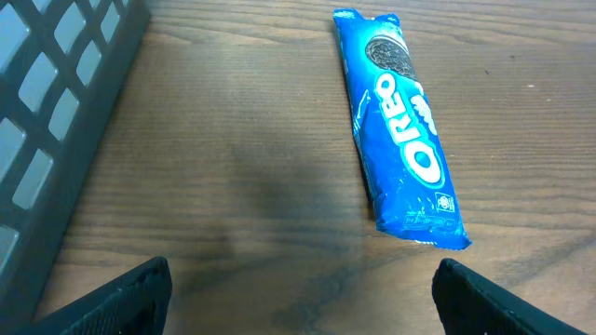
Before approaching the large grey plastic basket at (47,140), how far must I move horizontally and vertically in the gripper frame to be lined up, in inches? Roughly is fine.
5 to the left, 1 up
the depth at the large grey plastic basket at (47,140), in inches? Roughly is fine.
5
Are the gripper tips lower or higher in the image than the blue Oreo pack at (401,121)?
lower
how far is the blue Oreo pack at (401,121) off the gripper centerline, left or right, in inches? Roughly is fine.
3 to the right
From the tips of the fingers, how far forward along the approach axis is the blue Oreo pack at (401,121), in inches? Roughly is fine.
5
